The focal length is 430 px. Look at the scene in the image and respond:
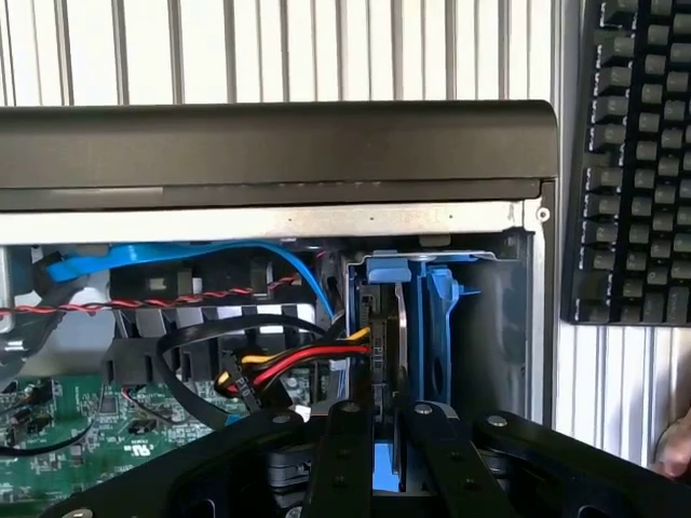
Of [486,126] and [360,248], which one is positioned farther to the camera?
[360,248]

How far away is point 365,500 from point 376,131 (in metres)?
0.11

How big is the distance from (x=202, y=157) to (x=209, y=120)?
13mm

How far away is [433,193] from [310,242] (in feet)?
0.18

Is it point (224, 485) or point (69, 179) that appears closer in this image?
point (224, 485)

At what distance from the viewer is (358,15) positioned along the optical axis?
0.31m

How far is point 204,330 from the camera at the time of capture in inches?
8.63

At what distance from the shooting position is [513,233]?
160 millimetres

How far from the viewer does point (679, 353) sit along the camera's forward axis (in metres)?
0.34

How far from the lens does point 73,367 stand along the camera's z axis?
303 mm

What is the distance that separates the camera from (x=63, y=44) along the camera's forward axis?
11.78 inches

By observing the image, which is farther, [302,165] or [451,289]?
[451,289]

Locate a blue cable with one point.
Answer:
(140, 255)

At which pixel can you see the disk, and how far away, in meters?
(392,329), 0.170 meters

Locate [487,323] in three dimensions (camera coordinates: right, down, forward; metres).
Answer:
(0.068, 0.029, 0.203)

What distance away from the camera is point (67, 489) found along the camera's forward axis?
301mm

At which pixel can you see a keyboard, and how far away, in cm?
(632, 162), 28.7 cm

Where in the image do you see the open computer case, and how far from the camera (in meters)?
[270, 151], 0.143 meters

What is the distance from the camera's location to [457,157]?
0.15 meters

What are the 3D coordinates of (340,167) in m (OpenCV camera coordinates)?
(-0.002, -0.032, 0.144)
